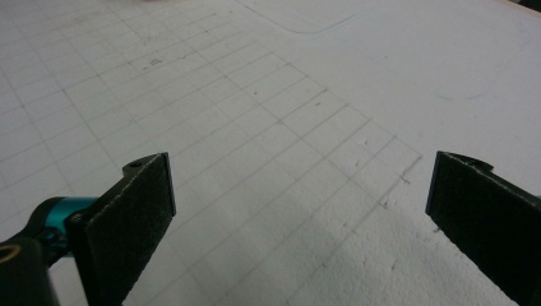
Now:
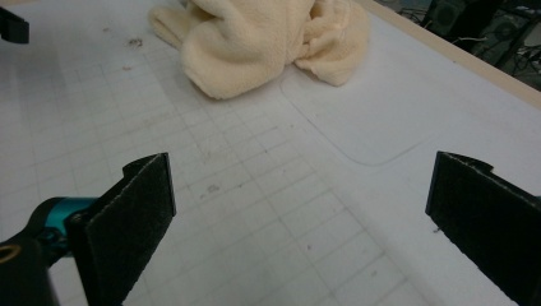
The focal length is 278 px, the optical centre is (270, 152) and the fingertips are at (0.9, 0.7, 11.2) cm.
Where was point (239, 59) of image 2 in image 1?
out of view
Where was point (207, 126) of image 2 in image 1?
[144, 18]
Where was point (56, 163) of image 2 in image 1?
out of view
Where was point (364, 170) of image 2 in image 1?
[303, 36]
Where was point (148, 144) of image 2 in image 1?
[82, 36]
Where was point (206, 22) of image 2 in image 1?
out of view
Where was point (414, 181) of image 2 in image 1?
[350, 41]
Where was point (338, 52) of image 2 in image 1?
out of view
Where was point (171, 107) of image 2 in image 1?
[103, 6]
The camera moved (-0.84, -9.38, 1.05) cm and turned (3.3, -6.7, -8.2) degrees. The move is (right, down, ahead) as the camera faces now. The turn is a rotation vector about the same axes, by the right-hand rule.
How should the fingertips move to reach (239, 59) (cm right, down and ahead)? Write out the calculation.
Same point in image 1: out of view, so can't triangulate
Estimated depth ≈ 26.0 cm
Right of the camera = (x − centre x) × depth ÷ focal length = (239 − 270) × 26.0 ÷ 278 = -2.9 cm
Down from the camera = (y − centre y) × depth ÷ focal length = (59 − 152) × 26.0 ÷ 278 = -8.7 cm
From the fingertips = (right, down, depth) − fingertips = (-2.9, -8.7, 26.0) − (0.9, 0.7, 11.2) = (-3.8, -9.4, 14.8) cm
Is that point where the fingertips would close? no
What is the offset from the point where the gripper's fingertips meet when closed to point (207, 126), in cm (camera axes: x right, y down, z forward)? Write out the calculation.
Same point in image 1: (144, 18)
Lens distortion: small
With the camera's turn undone = (144, 18) rotated by (-3.3, 6.7, 8.2) degrees = (202, 29)
Shift in y = 29 − 126 = -97 px
Pixels from centre = 29 − 152 = -123 px
Depth = (focal length × move down − pixels from centre × move ahead) ÷ shift = (278 × (-9.38) − (-123) × 1.05) ÷ (-97) = (-2607.64 − (-129.15)) ÷ (-97) = -2478.49 ÷ (-97) = 25.6 cm
Right of the camera = (x − centre x) × depth ÷ focal length = (207 − 270) × 25.6 ÷ 278 = -5.8 cm
Down from the camera = (y − centre y) × depth ÷ focal length = (126 − 152) × 25.6 ÷ 278 = -2.4 cm
From the fingertips = (right, down, depth) − fingertips = (-5.8, -2.4, 25.6) − (0.9, 0.7, 11.2) = (-6.7, -3.1, 14.4) cm
Is that point where the fingertips would close? no
